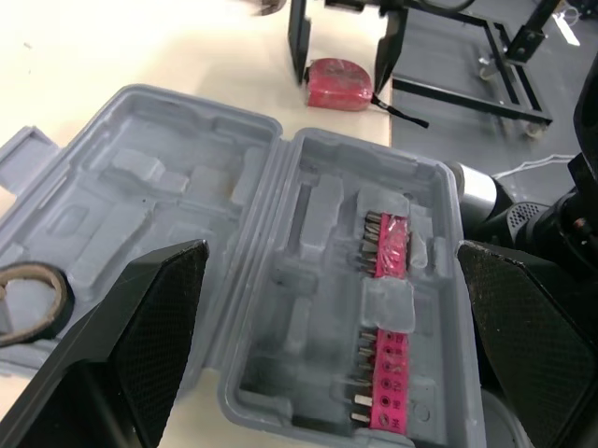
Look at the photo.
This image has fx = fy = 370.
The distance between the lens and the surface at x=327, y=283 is two hundred six millimetres.
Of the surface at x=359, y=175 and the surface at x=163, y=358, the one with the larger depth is the surface at x=359, y=175.
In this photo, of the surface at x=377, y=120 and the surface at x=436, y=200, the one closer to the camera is the surface at x=436, y=200.
